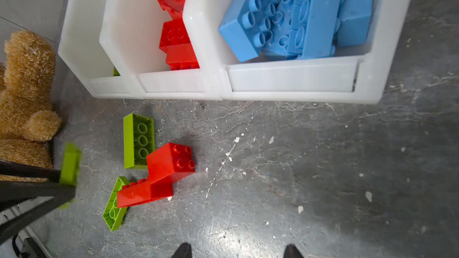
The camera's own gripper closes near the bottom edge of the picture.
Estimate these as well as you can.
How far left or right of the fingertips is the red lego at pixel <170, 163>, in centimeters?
left by 7.4 centimeters
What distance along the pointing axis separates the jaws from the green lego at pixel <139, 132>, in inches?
about 6.2 inches
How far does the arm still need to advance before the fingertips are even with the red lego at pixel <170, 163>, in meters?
about 0.100 meters
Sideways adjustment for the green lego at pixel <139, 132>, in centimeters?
left by 13.2 centimeters
